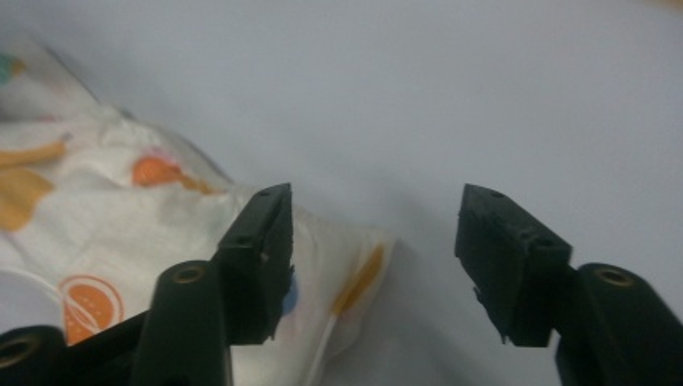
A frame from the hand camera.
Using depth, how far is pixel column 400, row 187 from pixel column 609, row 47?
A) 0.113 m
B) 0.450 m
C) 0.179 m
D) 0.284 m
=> C) 0.179 m
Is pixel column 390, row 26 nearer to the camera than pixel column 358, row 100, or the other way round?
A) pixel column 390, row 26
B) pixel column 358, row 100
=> B) pixel column 358, row 100
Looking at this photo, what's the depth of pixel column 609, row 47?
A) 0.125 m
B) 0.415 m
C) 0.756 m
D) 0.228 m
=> D) 0.228 m
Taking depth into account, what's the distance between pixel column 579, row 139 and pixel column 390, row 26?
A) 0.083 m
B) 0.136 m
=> B) 0.136 m
